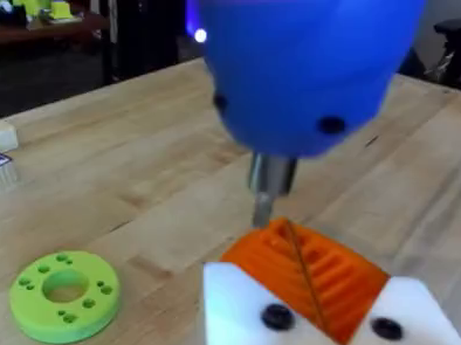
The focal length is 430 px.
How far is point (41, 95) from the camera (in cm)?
284.6
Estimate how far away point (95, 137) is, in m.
0.61
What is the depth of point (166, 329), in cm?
35.6
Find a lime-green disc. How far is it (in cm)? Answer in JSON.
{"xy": [59, 322], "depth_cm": 33.4}
